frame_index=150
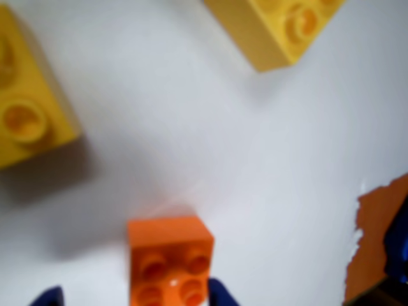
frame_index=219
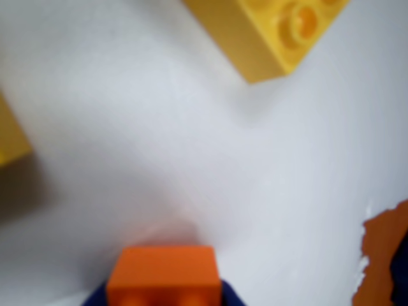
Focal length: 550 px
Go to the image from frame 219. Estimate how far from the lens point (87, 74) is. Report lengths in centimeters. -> About 10.8 cm
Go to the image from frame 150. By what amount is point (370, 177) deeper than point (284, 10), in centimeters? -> About 7.6 cm
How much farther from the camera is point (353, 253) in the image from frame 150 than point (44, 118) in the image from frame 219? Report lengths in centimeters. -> 10.6 cm
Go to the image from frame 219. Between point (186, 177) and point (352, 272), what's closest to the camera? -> Point (186, 177)
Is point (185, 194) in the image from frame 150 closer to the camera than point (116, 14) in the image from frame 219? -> No
